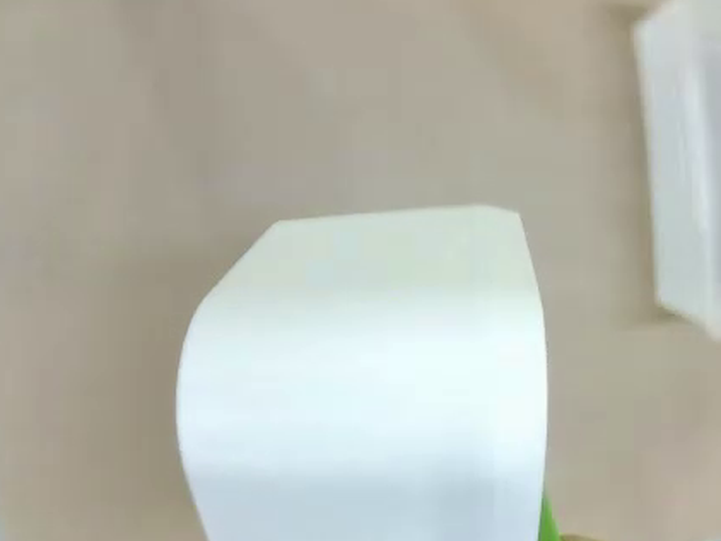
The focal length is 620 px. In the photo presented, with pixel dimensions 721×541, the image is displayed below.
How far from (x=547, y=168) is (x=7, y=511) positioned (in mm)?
427

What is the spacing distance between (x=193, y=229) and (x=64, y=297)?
9.3 cm

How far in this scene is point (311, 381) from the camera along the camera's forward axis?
7.7cm

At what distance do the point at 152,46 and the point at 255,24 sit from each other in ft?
0.21

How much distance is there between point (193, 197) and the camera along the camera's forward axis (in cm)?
35.6

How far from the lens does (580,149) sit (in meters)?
0.38

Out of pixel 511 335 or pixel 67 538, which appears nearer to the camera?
pixel 511 335

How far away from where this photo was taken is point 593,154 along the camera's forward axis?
0.38 m

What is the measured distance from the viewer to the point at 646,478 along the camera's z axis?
1.299 ft

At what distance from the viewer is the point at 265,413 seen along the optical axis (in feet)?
0.25

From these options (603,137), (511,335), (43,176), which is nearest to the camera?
(511,335)

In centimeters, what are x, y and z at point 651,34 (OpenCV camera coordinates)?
(18.4, -15.3, 34.6)

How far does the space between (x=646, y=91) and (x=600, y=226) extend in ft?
0.32

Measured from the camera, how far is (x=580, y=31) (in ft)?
1.22

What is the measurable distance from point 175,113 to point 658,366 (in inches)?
14.03

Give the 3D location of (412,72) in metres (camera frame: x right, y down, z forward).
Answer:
(0.031, -0.121, 0.364)

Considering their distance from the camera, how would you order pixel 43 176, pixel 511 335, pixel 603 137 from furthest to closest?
pixel 603 137
pixel 43 176
pixel 511 335

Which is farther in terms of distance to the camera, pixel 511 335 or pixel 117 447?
pixel 117 447

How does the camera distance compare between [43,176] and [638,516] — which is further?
[638,516]

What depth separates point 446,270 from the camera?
0.09m

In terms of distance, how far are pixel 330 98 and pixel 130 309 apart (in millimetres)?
174

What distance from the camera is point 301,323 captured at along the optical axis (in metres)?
0.08

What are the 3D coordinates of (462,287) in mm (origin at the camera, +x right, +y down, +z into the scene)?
(14, 2, 86)
